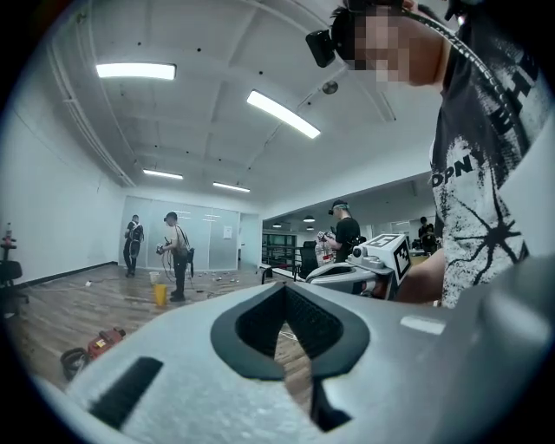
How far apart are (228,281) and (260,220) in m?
3.122

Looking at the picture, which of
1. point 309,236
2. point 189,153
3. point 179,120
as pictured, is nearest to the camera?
point 179,120

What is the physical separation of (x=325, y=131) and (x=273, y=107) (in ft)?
6.182

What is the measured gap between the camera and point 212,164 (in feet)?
13.983

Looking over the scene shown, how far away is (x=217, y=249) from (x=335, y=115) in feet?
18.285

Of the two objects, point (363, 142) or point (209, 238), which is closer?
point (363, 142)

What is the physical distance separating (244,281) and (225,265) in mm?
1653

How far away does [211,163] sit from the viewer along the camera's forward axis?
421.6 centimetres

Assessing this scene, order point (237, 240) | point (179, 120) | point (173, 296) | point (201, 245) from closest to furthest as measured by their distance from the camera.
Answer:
point (173, 296)
point (179, 120)
point (201, 245)
point (237, 240)

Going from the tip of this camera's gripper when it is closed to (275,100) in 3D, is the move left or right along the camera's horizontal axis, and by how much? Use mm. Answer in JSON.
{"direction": "left", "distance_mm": 87}

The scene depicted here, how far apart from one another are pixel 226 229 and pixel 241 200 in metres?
1.452

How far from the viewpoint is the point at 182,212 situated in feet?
14.304

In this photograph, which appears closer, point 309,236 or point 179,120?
point 179,120

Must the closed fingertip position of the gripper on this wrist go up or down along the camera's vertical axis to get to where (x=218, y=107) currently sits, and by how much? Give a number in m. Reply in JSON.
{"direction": "up", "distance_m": 2.675}

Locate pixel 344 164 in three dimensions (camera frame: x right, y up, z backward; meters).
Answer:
(1.538, 1.369, -2.847)

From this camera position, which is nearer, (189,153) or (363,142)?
(363,142)

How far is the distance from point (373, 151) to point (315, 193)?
1826mm

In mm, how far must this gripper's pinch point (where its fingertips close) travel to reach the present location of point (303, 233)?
6267

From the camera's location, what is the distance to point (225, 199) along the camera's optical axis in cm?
535.7

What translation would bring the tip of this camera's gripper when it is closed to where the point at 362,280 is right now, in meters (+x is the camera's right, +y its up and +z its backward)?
(0.103, -0.028, -0.042)

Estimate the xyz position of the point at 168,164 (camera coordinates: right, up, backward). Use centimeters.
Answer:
(-425.4, 214.6, -383.6)

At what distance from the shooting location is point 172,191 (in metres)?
4.264

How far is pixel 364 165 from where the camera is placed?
241.9 cm

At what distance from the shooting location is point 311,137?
2.043m

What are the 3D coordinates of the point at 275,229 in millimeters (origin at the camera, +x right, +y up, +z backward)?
(-260, -392, -5973)

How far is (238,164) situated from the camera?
4.389 m

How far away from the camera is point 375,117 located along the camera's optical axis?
2.076 meters
